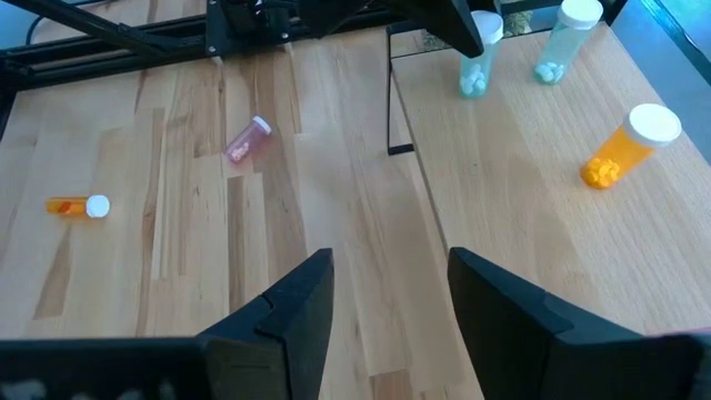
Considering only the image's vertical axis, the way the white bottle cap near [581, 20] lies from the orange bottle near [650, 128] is up.
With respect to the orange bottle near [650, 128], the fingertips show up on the left side of the frame.
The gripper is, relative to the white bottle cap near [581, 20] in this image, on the left.
